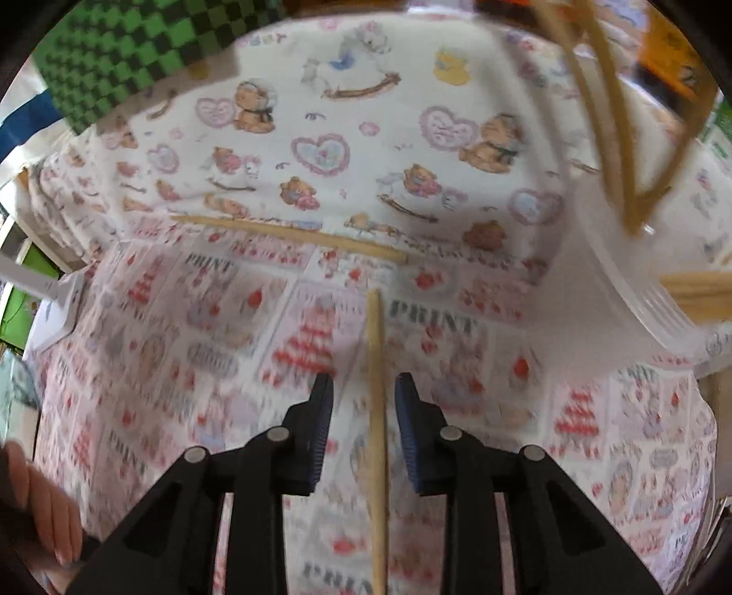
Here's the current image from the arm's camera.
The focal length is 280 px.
Query: Is point [508, 479] located more distant from the camera compared to point [168, 443]? (Y/N)
Result: N.
Query: Is point [366, 165] located more distant from the camera compared to point [299, 196]? (Y/N)
Result: N.
Query: Is point [142, 381] located more distant from the camera compared to point [346, 510]? (Y/N)
Result: Y.
Query: Point [282, 150] — depth? Answer in millimetres. Number only.
Result: 145
Query: Measure the straight-line distance from point [508, 479] to point [282, 150]. Answer in millimetres. Number only.
Result: 192
